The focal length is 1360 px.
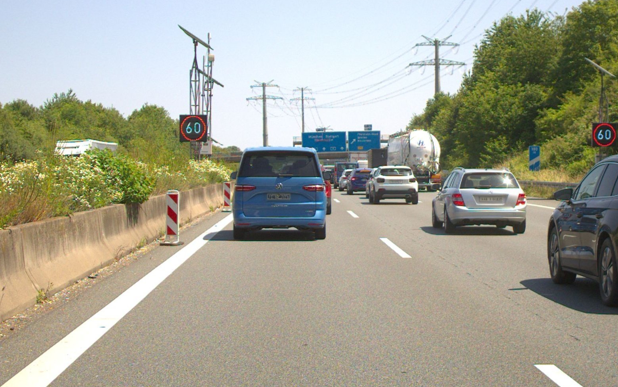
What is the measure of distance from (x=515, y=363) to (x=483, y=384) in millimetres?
1040

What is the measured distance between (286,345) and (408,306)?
11.3ft

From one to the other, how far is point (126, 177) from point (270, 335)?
39.9 feet

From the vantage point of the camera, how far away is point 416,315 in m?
13.7

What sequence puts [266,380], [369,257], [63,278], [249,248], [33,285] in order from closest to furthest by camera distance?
[266,380], [33,285], [63,278], [369,257], [249,248]

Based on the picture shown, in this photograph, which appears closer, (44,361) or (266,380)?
(266,380)

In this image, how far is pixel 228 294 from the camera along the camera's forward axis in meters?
15.7

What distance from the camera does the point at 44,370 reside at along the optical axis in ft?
32.3

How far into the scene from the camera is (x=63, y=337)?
11740 millimetres

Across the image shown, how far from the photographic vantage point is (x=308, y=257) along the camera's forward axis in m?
21.8

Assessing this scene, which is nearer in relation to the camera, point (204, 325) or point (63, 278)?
point (204, 325)

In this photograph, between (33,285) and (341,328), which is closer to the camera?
(341,328)

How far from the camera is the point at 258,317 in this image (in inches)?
526

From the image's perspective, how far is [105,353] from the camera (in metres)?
10.9

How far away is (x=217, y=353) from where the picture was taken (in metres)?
10.9

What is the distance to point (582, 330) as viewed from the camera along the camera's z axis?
1234cm

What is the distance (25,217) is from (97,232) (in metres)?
4.90

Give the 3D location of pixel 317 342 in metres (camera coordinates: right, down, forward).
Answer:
(0.07, 1.26, 11.56)

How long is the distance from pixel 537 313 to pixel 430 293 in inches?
86.0

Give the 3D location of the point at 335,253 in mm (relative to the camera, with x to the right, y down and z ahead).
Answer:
(451, 1004, 22949)

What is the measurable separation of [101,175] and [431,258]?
5.35 meters

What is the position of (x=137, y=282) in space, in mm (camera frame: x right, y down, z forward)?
(-2174, 1113, 17186)

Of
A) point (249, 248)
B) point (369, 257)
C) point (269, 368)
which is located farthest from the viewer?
point (249, 248)
